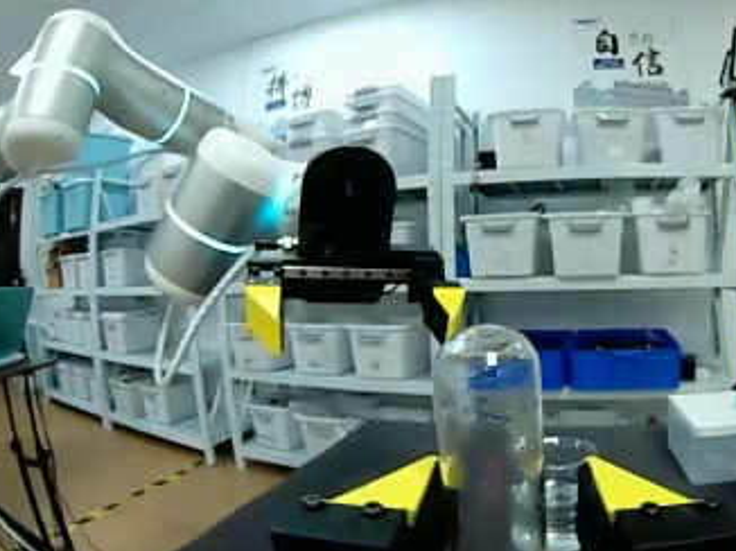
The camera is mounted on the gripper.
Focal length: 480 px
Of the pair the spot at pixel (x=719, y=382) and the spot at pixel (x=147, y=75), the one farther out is the spot at pixel (x=719, y=382).
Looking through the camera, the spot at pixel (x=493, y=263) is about 1.73 m away.
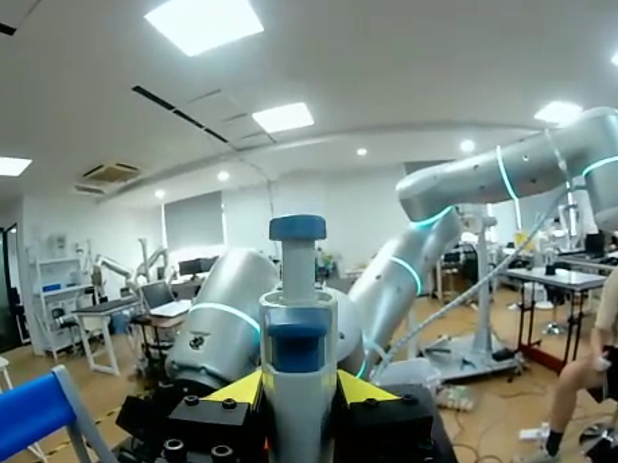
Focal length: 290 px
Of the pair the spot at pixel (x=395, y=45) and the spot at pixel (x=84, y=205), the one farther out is the spot at pixel (x=84, y=205).
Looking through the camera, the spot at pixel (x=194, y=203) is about 5.79 m away.
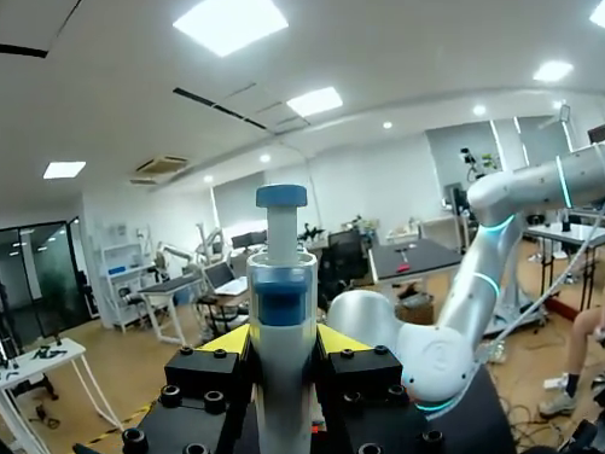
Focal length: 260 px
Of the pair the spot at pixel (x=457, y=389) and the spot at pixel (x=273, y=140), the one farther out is the spot at pixel (x=273, y=140).
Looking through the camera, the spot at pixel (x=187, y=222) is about 5.66 m away.
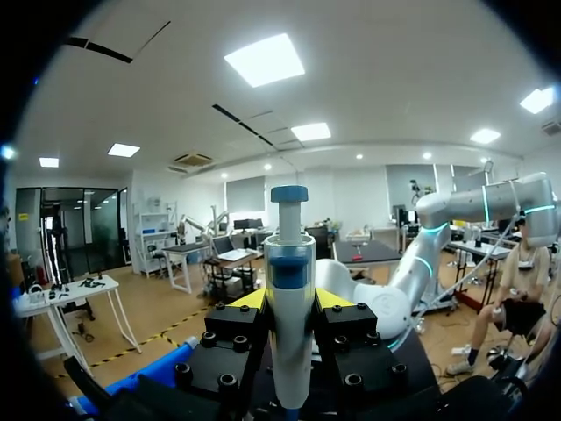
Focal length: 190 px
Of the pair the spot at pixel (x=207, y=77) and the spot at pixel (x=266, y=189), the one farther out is the spot at pixel (x=266, y=189).
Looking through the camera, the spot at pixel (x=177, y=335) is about 1.47 m away.
